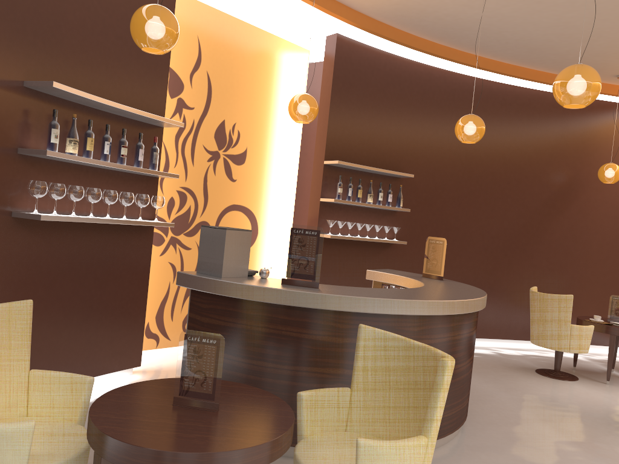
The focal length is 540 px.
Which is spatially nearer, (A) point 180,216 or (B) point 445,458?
(B) point 445,458

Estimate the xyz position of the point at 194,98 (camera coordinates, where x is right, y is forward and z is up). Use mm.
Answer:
(-1262, 5873, 1467)

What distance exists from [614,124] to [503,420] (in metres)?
5.59

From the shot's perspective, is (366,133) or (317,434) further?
(366,133)

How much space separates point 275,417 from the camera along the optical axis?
2.33 m

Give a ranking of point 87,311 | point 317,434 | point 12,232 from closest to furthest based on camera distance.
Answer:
point 317,434 → point 12,232 → point 87,311

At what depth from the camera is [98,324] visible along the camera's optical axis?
4365 millimetres

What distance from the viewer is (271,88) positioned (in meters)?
6.68

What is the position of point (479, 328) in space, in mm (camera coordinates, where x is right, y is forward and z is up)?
(2459, 7773, -1407)

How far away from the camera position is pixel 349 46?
6491 mm

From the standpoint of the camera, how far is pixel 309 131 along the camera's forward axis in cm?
762

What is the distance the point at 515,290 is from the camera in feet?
25.9

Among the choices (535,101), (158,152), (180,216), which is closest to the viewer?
(158,152)

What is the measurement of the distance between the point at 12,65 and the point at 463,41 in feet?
17.3

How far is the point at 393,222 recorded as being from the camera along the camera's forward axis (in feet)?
23.3

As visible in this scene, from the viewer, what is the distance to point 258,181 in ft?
21.8

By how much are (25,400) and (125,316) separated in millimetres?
2004

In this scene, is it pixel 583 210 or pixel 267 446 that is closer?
pixel 267 446

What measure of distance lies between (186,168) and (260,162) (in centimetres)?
108

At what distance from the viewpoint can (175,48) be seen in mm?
5653

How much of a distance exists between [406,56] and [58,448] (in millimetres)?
6354

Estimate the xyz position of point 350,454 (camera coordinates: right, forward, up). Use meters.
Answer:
(0.20, 2.54, -1.06)

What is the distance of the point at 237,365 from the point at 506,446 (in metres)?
2.16
